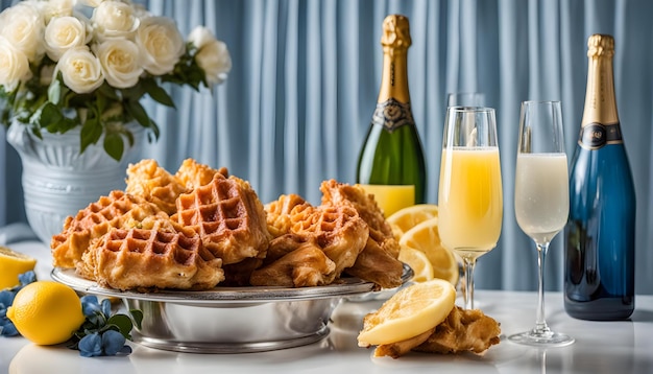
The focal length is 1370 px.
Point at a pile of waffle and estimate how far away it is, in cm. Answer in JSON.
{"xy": [225, 234], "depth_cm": 127.8}
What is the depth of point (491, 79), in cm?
232.0
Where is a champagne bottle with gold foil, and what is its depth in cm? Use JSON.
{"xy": [600, 204], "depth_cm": 151.6}
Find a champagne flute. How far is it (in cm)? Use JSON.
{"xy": [541, 200], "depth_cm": 141.3}
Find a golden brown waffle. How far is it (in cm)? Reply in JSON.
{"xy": [150, 259], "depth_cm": 124.1}
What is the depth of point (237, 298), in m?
1.256
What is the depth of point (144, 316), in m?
1.338
